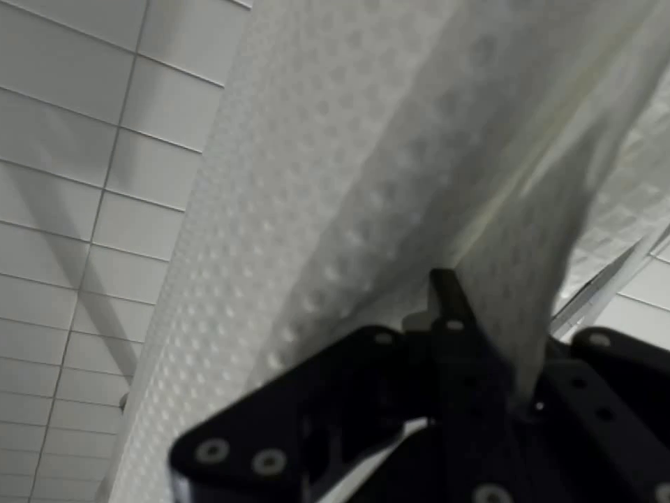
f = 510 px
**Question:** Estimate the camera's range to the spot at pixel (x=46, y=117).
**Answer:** Around 43.5 centimeters.

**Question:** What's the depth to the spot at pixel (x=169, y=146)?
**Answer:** 45.8 centimeters, roughly.

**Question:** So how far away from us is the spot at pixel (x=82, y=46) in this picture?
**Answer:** 40.4 centimeters.

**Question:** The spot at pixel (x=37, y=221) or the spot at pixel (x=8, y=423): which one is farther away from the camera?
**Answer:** The spot at pixel (x=8, y=423), by depth.

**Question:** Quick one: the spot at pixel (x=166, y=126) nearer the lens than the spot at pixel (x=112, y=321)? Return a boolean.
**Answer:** True

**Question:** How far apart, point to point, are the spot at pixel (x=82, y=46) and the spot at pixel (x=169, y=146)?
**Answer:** Roughly 9.7 centimeters in a straight line.

